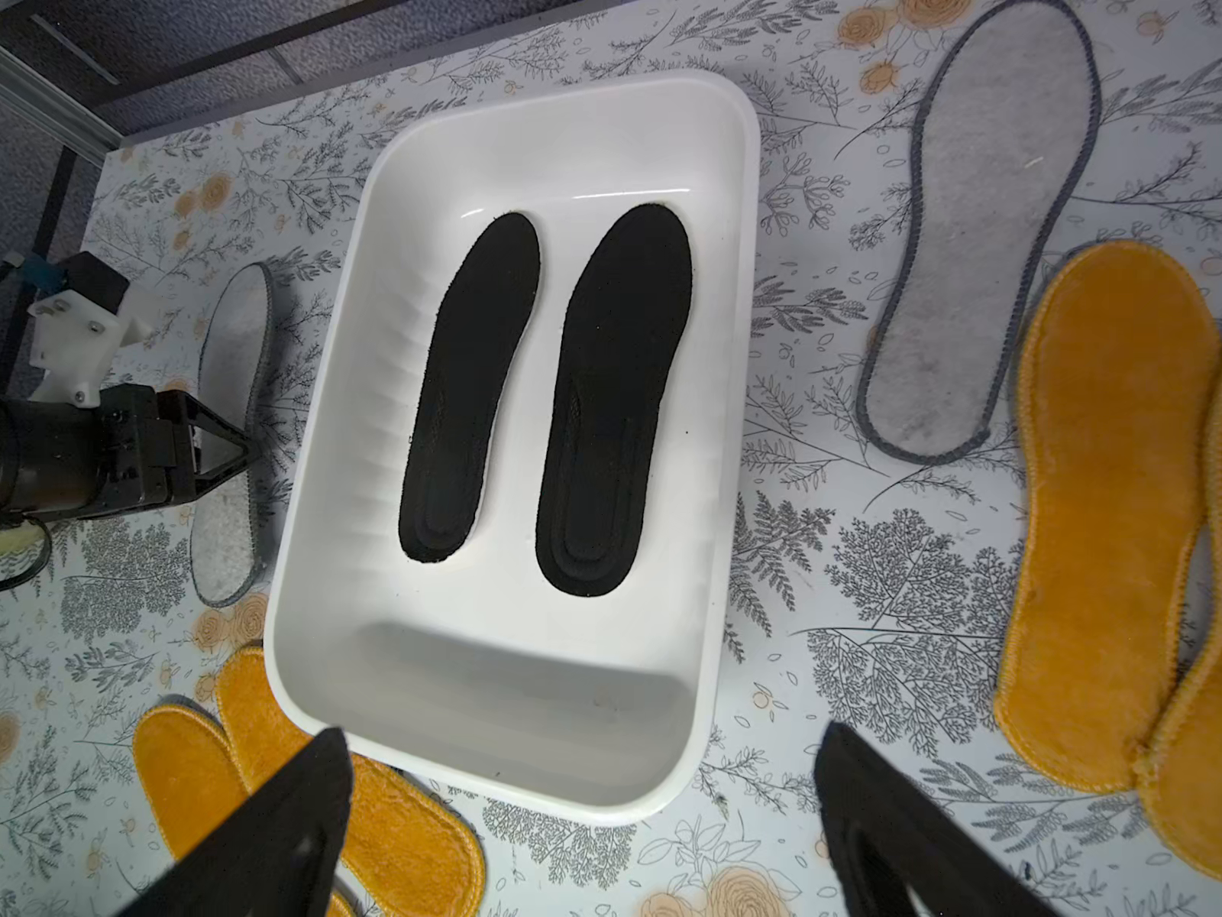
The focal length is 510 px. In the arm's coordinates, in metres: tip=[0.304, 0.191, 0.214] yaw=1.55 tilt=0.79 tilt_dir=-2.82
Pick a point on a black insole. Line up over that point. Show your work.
Black insole: at (635, 288)
Spot straight below the gripper: (697, 664)
Gap right in the image ≈ -0.026 m
Gap up in the image ≈ 0.209 m
Image right, in the arm's axes = (cos(yaw), sin(yaw)) = (cos(1.55), sin(1.55)) = (0.021, 1.000)
Image up, in the arm's axes = (-sin(yaw), cos(yaw)) = (-1.000, 0.021)
Move = gap right × image right + gap up × image up = -0.026 × (0.021, 1.000) + 0.209 × (-1.000, 0.021) = (-0.210, -0.022) m
New position = tip + move = (0.304, 0.191) + (-0.210, -0.022) = (0.094, 0.169) m
Length of the move = √((-0.210)² + (-0.022)²) = 0.211 m
Lined up to begin with (within 0.02 m)? 0.211 ≥ 0.02, so no
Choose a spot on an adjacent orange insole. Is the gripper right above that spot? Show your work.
Adjacent orange insole: at (1123, 348)
Spot straight below the gripper: (697, 664)
Gap right in the image ≈ 0.205 m
Gap up in the image ≈ 0.138 m
Image right, in the arm's axes = (cos(yaw), sin(yaw)) = (cos(1.55), sin(1.55)) = (0.021, 1.000)
Image up, in the arm's axes = (-sin(yaw), cos(yaw)) = (-1.000, 0.021)
Move = gap right × image right + gap up × image up = 0.205 × (0.021, 1.000) + 0.138 × (-1.000, 0.021) = (-0.134, 0.208) m
New position = tip + move = (0.304, 0.191) + (-0.134, 0.208) = (0.170, 0.399) m
Length of the move = √((-0.134)² + 0.208²) = 0.247 m
Lined up (within 0.02 m)? 0.247 ≥ 0.02, so no
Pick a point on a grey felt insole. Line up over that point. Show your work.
Grey felt insole: at (1011, 106)
Spot straight below the gripper: (697, 664)
Gap right in the image ≈ 0.186 m
Gap up in the image ≈ 0.278 m
Image right, in the arm's axes = (cos(yaw), sin(yaw)) = (cos(1.55), sin(1.55)) = (0.021, 1.000)
Image up, in the arm's axes = (-sin(yaw), cos(yaw)) = (-1.000, 0.021)
Move = gap right × image right + gap up × image up = 0.186 × (0.021, 1.000) + 0.278 × (-1.000, 0.021) = (-0.274, 0.192) m
New position = tip + move = (0.304, 0.191) + (-0.274, 0.192) = (0.030, 0.383) m
Length of the move = √((-0.274)² + 0.192²) = 0.335 m
Lined up to begin with (within 0.02 m)? 0.335 ≥ 0.02, so no
